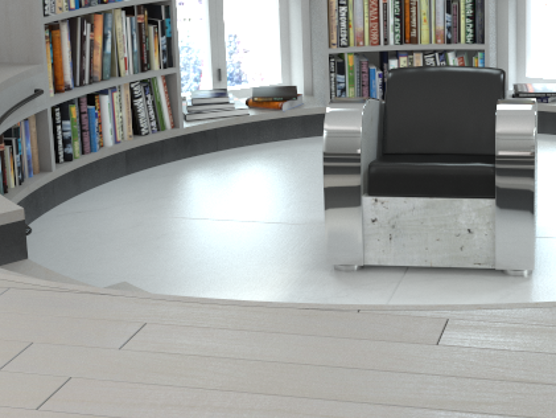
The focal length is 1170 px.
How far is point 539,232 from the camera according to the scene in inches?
198

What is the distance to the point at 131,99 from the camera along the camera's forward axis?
6200 mm

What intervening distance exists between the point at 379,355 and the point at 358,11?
457cm

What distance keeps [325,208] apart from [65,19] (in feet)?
6.16

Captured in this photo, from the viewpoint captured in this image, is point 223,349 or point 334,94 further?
point 334,94

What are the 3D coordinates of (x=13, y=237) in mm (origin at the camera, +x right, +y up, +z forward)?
(-855, -86, 3938)

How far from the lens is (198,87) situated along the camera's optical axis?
83.0ft

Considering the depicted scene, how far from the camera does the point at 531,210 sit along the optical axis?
4427mm

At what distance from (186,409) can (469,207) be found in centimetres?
254

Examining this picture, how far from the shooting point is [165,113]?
6353 mm

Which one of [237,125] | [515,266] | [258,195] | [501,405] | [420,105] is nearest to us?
[501,405]

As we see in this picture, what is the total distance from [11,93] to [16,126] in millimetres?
278

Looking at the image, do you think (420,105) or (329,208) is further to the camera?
(420,105)

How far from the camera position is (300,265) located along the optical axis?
15.7 ft

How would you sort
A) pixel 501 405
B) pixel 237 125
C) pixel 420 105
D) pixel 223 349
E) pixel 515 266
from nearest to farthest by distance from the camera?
pixel 501 405, pixel 223 349, pixel 515 266, pixel 420 105, pixel 237 125

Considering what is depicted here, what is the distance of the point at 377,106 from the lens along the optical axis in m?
4.90

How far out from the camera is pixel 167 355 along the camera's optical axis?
236cm

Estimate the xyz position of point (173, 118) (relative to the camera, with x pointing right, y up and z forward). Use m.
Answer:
(-0.56, 0.49, 6.41)

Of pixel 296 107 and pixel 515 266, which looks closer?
pixel 515 266

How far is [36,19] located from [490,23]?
261 centimetres

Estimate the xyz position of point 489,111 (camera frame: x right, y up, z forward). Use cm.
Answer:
(88, 40, 483)

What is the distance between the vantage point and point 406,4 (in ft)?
21.9

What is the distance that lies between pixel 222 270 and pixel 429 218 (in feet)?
2.85
